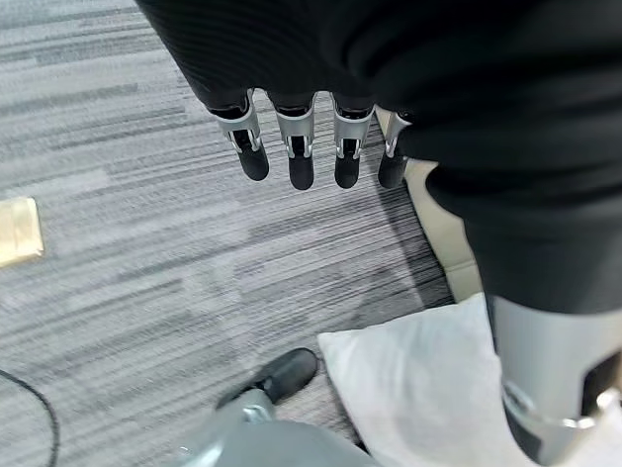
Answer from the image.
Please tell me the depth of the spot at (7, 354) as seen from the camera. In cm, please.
51.7 cm or so.
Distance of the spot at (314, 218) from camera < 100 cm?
yes
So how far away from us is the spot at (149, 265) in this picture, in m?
I'd estimate 0.586 m.
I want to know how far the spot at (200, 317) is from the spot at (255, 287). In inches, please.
Looks like 4.4 in.
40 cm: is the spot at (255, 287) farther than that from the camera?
yes
